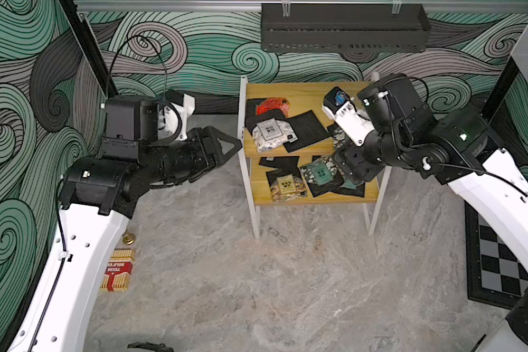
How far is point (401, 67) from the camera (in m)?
1.150
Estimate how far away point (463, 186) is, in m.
0.444
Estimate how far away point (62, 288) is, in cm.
39.9
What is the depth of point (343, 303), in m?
0.859
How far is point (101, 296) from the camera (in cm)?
86.6
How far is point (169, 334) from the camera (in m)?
0.820
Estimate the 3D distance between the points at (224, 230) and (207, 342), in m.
0.263
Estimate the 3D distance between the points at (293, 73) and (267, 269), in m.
0.576
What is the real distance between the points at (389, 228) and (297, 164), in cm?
30.0
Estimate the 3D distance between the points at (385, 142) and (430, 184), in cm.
60.9
